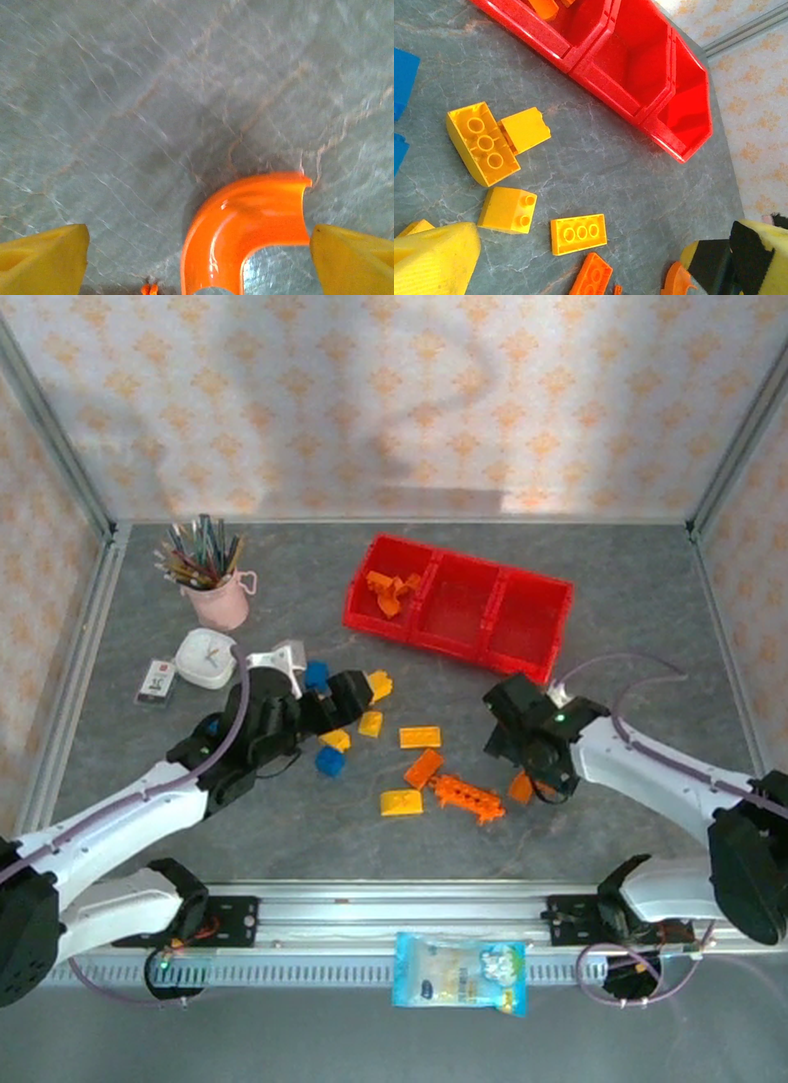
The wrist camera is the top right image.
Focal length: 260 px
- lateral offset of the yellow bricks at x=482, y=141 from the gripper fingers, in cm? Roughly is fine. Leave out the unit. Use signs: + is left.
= +10
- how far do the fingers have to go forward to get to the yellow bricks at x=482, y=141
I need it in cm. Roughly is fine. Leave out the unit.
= 12
